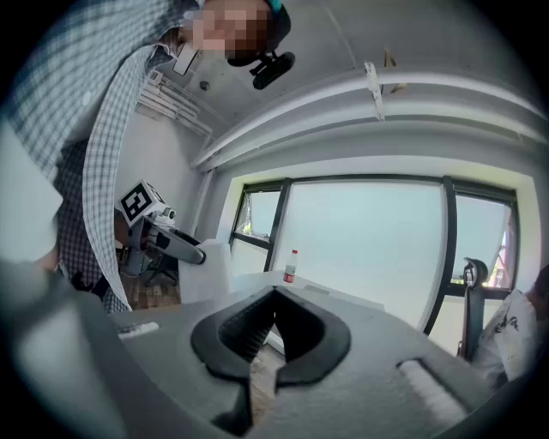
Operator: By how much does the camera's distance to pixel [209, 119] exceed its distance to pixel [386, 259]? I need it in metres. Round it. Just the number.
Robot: 1.2
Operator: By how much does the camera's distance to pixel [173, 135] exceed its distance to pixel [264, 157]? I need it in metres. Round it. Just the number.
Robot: 0.3
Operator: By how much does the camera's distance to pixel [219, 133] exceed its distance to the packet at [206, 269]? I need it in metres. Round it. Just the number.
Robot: 2.1
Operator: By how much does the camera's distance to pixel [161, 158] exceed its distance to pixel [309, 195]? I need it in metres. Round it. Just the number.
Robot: 0.3
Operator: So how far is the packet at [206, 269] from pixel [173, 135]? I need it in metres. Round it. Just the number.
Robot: 3.0
